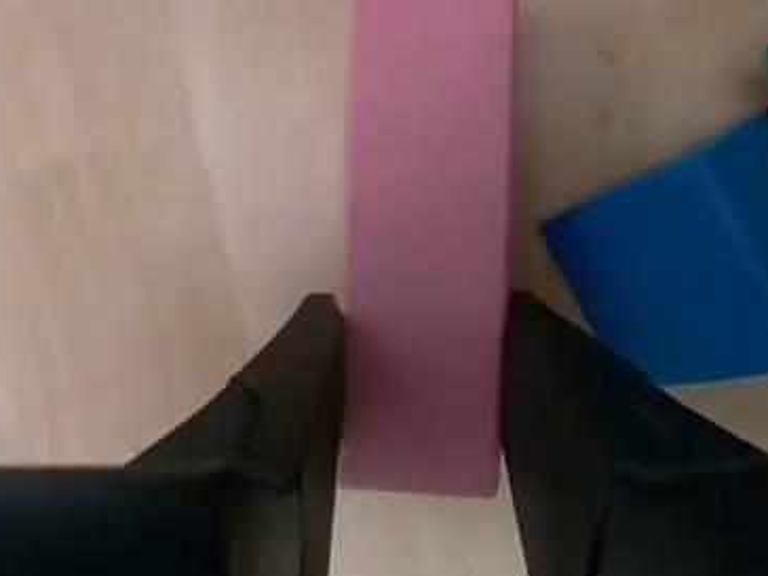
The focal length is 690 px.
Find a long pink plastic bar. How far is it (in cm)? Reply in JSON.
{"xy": [431, 222], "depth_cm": 9.0}
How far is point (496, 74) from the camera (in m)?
0.087
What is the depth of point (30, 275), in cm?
11.1
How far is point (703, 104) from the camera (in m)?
0.093
